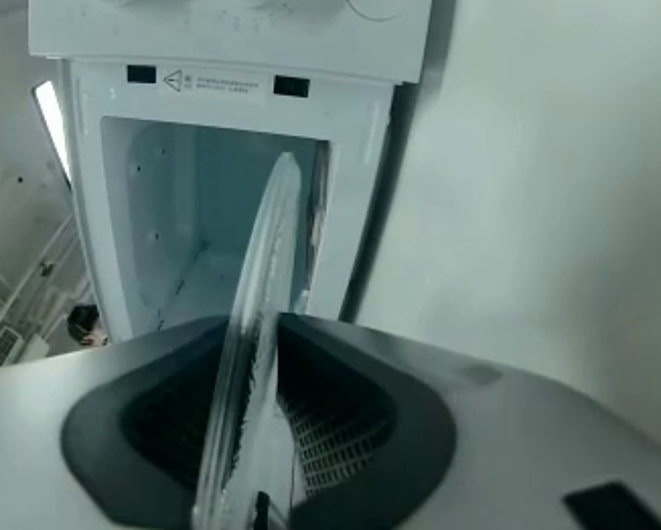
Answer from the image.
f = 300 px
Seen from the camera, the plate @ [258, 313] lies at a depth of 4.2 in.
Point [201, 29] sits 4.4 in from the camera.
Checking point [45, 204] against point [445, 128], the one with less depth is point [445, 128].
